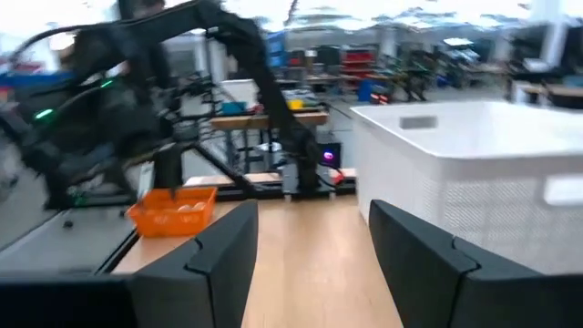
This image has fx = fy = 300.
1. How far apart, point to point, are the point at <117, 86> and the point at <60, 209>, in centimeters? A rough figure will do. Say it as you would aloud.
forty-eight centimetres
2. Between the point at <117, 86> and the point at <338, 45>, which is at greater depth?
the point at <338, 45>
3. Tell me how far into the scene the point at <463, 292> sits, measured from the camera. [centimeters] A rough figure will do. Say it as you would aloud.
six centimetres
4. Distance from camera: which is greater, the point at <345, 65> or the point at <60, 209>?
the point at <345, 65>
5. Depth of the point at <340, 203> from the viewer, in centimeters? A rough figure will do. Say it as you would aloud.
sixty-eight centimetres
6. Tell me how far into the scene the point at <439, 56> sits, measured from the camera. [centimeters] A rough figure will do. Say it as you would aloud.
four hundred ninety-eight centimetres
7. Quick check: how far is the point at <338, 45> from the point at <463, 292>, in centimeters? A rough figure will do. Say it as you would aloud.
five hundred forty-six centimetres
